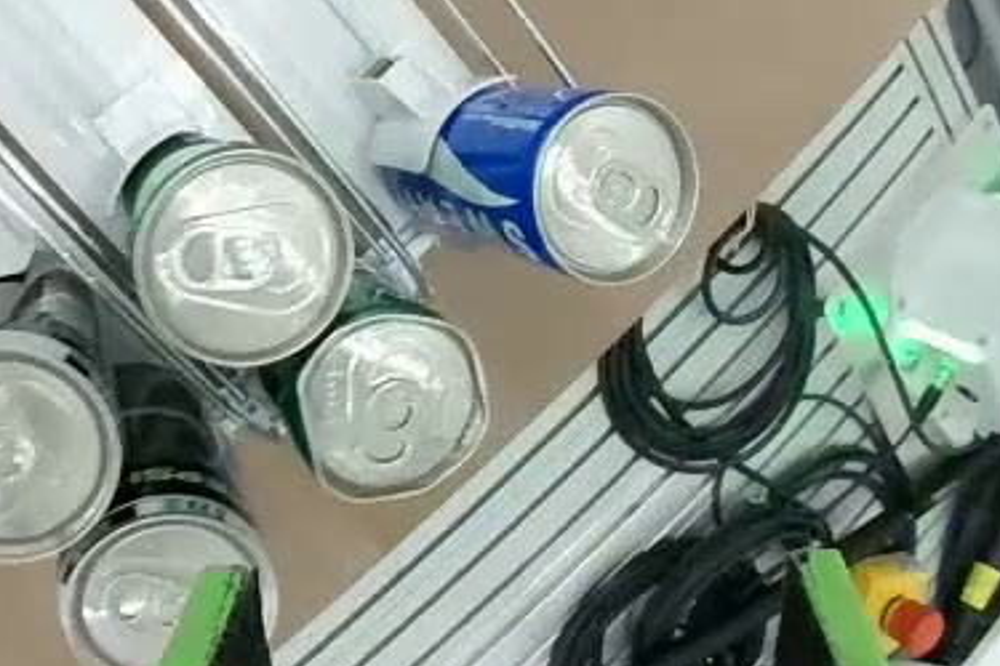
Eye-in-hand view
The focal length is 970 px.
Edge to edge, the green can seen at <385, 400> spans 49 mm.
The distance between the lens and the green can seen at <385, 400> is 239 mm.
